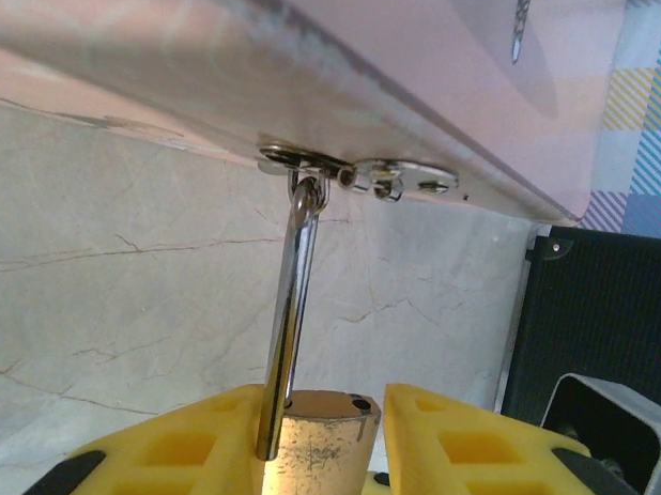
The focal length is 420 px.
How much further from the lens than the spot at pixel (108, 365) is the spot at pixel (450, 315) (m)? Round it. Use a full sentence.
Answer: The difference in camera distance, the spot at pixel (450, 315) minus the spot at pixel (108, 365), is 0.20 meters.
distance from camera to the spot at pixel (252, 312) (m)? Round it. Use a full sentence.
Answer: The depth at the spot at pixel (252, 312) is 0.15 meters.
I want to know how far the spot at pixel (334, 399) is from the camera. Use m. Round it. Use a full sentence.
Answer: The distance from the camera to the spot at pixel (334, 399) is 0.10 meters.
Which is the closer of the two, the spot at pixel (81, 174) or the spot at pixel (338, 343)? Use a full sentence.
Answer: Between the spot at pixel (338, 343) and the spot at pixel (81, 174), the nearer to the camera turns out to be the spot at pixel (81, 174).
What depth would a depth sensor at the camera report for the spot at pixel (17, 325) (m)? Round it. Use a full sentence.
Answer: The picture puts the spot at pixel (17, 325) at a depth of 0.09 meters.
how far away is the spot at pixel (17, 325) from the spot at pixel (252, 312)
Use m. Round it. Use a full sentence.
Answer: In the real scene, the spot at pixel (252, 312) and the spot at pixel (17, 325) are separated by 0.07 meters, point to point.
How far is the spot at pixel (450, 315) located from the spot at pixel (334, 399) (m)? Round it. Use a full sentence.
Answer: The Euclidean distance from the spot at pixel (450, 315) to the spot at pixel (334, 399) measures 0.23 meters.
